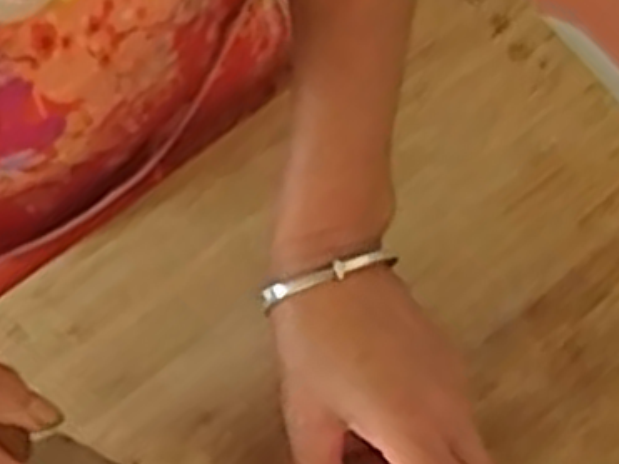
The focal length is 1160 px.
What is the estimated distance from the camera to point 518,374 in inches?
20.12

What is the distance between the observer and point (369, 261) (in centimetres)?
45.1

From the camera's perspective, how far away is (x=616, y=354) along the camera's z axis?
0.509 m

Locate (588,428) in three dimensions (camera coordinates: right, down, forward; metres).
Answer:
(0.122, 0.086, 0.497)

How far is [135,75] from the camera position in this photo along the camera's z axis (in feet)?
1.537

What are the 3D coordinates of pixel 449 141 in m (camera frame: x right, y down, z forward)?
(0.066, -0.042, 0.533)

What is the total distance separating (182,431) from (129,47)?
17.8cm

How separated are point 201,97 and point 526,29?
0.521 feet

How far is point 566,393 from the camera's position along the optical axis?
0.510 m

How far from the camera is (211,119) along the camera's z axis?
0.582 metres

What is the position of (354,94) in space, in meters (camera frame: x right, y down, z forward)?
(0.018, -0.051, 0.432)

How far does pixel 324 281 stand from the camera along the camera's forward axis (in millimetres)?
442

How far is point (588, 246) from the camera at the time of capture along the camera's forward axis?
1.729 ft

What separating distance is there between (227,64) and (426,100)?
94 mm

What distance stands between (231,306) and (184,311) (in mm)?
23

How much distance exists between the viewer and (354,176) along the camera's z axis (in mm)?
441
